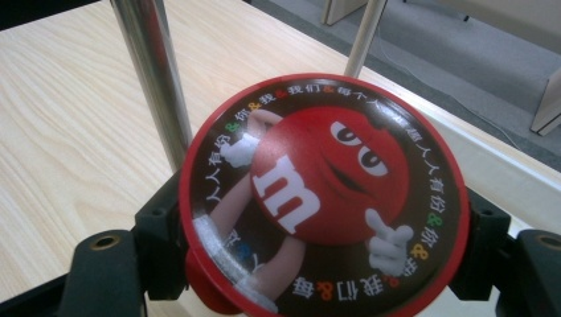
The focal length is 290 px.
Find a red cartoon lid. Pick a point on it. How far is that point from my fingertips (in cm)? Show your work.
Where the fingertips would meet: at (302, 175), depth ≈ 11.2 cm
Red cartoon lid: at (324, 198), depth ≈ 6.8 cm
Ahead = object depth − fingertip depth = 6.8 − 11.2 = -4.4 cm
Right of the fingertips ≈ 0.2 cm
Down from the fingertips ≈ 0.3 cm
Distance = √(ahead² + right² + down²) = √((-4.4)² + 0.2² + 0.3²) = 4.4 cm
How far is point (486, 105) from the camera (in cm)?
151.2
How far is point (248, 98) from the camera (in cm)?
8.1
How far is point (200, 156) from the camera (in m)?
0.07
